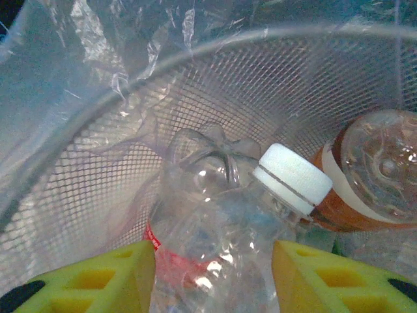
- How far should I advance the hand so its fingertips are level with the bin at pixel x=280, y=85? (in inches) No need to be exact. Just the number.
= 3
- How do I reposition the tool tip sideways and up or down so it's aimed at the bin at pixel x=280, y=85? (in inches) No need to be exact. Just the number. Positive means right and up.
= +2, +2
